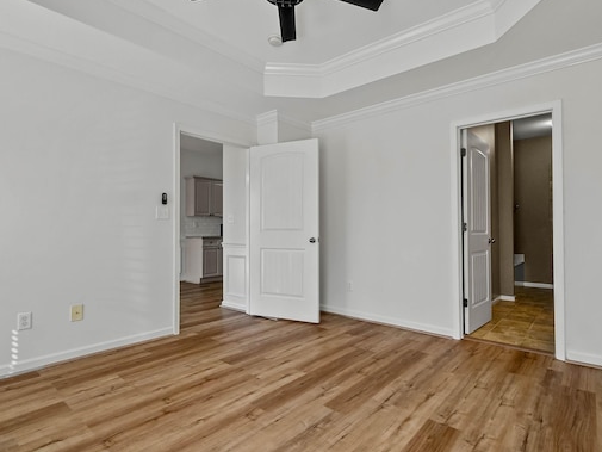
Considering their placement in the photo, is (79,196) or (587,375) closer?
(587,375)

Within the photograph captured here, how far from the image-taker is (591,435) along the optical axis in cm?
171

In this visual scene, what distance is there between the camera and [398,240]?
12.3ft

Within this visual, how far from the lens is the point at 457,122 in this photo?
329 cm

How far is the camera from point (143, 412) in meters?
2.14

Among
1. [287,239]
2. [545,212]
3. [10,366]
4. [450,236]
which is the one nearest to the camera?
[10,366]

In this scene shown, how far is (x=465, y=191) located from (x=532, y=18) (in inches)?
60.4

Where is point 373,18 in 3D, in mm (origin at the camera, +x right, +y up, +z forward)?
(581, 1641, 2695)

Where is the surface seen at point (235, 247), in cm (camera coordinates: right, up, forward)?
(-88, -29, 482)

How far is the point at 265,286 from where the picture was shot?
426 cm

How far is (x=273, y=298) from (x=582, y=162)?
10.8ft

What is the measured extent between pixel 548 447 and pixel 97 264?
135 inches

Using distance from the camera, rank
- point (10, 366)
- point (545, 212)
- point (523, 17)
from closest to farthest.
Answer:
point (523, 17) < point (10, 366) < point (545, 212)

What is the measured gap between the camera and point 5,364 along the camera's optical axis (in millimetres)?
2691

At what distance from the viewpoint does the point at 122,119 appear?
3.29 meters

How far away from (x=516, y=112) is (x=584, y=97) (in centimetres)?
48

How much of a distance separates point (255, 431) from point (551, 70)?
11.3ft

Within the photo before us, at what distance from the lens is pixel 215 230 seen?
765cm

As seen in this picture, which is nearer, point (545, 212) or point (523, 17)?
point (523, 17)

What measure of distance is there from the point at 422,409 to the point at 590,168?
2.26m

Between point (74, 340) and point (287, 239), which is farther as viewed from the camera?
point (287, 239)

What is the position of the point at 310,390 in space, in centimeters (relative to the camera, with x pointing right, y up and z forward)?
(7, -110, 234)

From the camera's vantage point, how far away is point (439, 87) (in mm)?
3351
